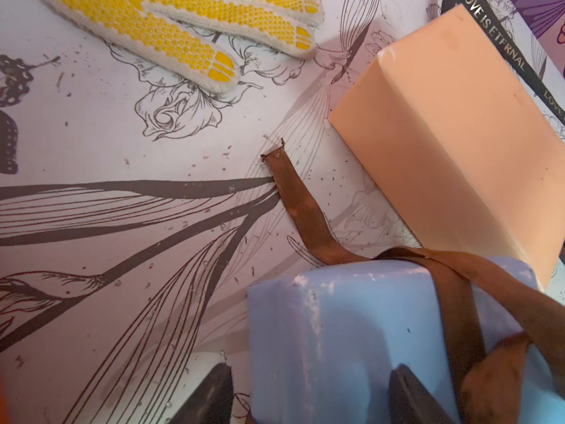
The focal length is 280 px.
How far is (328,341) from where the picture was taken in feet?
0.292

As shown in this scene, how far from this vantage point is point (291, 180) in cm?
19.2

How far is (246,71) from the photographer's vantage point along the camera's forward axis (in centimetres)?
20.8

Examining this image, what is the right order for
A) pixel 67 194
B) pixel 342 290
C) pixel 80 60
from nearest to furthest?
pixel 342 290 < pixel 67 194 < pixel 80 60

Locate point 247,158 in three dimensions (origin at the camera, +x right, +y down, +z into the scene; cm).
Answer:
(-2.2, -3.3, 18.9)

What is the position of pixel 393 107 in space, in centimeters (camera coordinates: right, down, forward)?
(6.8, -6.0, 16.7)

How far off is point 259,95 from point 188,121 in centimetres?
5.4

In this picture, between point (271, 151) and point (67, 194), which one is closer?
point (67, 194)

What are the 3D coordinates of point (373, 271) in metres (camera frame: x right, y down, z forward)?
(0.035, 0.021, 0.104)

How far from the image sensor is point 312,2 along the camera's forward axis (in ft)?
0.787

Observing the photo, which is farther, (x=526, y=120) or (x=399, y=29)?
(x=399, y=29)

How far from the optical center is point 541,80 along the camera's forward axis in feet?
1.151

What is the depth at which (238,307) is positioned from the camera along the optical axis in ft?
0.527

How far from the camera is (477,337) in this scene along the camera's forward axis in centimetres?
10.2

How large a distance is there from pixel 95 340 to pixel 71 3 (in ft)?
0.563

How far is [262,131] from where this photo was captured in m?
0.198

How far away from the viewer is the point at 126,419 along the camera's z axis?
133 millimetres

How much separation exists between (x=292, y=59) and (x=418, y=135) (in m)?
0.118

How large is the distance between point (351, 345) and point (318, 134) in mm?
155

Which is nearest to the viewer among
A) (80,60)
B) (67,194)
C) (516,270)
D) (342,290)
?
(342,290)

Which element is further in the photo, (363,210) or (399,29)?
(399,29)

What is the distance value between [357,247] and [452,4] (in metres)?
0.314

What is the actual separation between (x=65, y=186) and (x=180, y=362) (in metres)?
0.101
